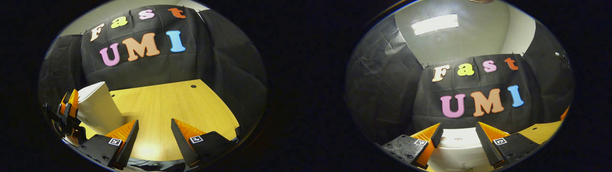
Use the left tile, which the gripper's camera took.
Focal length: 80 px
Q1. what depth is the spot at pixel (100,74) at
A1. 40.9in

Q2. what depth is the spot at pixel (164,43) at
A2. 30.6in

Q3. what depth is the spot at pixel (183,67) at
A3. 36.8in

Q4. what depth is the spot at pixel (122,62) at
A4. 37.2in

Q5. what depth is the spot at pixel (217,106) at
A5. 18.0in

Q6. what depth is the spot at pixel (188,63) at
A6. 35.4in

